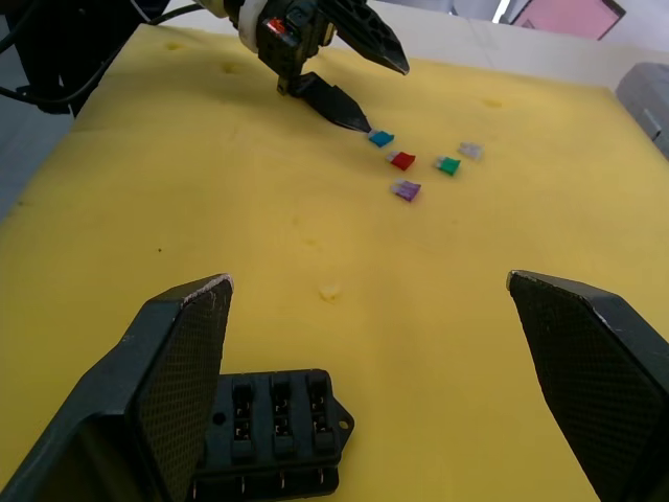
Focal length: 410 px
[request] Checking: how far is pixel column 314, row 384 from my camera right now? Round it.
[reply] 0.17 m
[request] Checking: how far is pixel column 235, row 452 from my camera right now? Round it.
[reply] 0.15 m
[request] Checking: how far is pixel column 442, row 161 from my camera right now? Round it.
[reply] 0.33 m
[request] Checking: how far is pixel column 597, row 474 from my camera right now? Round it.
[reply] 0.07 m
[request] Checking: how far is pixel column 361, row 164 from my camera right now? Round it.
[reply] 0.32 m
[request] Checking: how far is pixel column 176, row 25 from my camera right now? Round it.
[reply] 0.41 m
